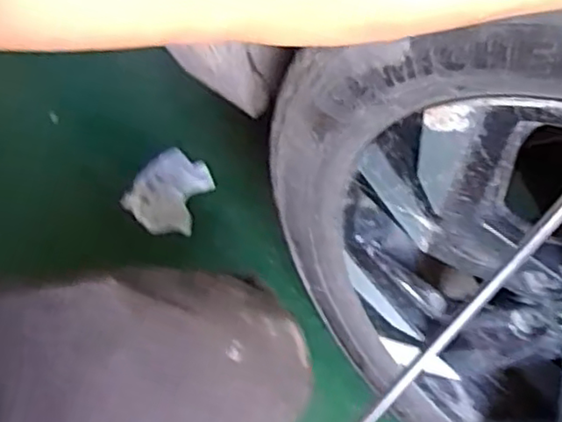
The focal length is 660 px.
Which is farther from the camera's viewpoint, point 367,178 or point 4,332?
point 367,178

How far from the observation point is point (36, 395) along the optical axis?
50.0 cm

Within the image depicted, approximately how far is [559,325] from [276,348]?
277mm

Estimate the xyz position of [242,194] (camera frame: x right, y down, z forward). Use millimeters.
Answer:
(-66, -28, 1109)

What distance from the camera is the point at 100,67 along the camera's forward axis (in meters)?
1.146

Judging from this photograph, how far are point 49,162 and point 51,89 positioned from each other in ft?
0.448

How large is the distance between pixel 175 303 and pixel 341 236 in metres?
0.234

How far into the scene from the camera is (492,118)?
0.509 m

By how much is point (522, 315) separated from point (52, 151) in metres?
0.811

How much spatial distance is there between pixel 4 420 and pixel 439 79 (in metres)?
0.414

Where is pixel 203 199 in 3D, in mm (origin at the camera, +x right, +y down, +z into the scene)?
(-130, -19, 1099)

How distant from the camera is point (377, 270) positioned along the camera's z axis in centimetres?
74.5

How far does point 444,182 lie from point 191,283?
0.808ft

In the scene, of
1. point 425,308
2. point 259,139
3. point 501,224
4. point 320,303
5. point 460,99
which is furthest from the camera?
point 259,139

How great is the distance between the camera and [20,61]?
1142 millimetres

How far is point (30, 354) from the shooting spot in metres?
0.518

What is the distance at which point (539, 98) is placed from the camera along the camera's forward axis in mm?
471

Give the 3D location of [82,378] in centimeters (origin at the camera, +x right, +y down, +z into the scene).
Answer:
(-15.7, 13.3, 51.8)

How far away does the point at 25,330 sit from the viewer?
528 millimetres

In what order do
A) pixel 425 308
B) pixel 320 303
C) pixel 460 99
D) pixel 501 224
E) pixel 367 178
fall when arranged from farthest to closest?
pixel 320 303
pixel 425 308
pixel 367 178
pixel 501 224
pixel 460 99

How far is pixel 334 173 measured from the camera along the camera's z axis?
2.235 feet

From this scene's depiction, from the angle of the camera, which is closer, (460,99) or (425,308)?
(460,99)

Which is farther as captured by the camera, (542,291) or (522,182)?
(522,182)
